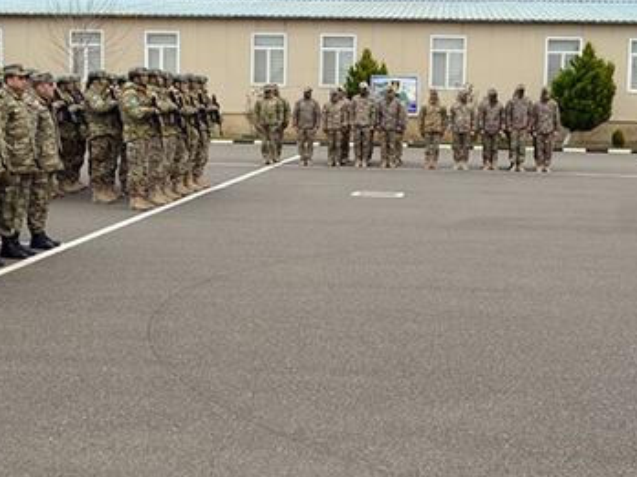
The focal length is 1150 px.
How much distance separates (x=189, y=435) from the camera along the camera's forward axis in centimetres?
523

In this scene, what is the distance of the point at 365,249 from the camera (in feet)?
38.5

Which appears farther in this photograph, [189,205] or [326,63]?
[326,63]

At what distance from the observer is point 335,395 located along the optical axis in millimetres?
5975

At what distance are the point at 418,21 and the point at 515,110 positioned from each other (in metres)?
13.2

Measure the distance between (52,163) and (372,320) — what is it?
4.44 metres

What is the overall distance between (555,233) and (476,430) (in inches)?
331

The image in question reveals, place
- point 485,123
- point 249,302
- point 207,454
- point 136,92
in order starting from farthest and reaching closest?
point 485,123, point 136,92, point 249,302, point 207,454

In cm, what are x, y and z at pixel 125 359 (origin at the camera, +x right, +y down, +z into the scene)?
(-113, 70, 672)

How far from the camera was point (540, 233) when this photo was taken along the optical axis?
13.5 m

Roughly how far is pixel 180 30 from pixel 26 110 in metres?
28.5

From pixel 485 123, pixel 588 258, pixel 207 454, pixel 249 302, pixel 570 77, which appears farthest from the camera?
pixel 570 77

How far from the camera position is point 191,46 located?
38.5 metres

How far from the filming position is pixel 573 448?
202 inches

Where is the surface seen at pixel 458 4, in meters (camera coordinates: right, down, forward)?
(5.21, -8.72, 42.71)

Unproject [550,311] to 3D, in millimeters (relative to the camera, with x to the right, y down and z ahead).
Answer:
(1714, 542, 8497)

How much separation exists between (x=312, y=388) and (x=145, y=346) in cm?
140

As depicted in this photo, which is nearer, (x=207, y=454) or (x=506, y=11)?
(x=207, y=454)

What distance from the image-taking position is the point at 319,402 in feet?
19.1

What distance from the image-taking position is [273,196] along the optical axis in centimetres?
1757

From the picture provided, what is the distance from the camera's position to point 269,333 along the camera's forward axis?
24.6 feet

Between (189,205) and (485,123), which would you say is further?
(485,123)

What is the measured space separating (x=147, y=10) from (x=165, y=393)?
36.3 meters
